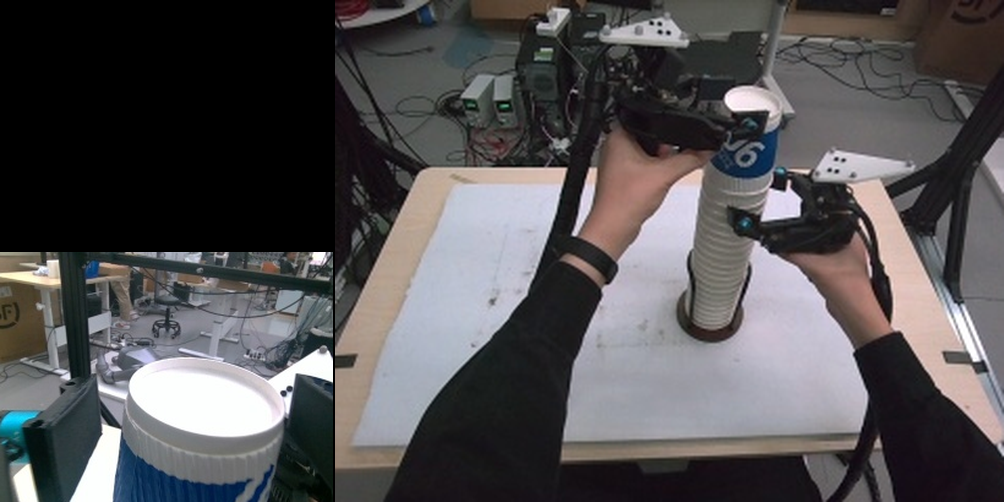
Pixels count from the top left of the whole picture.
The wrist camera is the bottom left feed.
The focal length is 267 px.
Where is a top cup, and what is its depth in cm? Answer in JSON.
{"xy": [200, 443], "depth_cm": 7.5}
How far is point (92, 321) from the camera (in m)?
2.426
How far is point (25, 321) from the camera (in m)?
2.306
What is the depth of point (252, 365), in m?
2.801
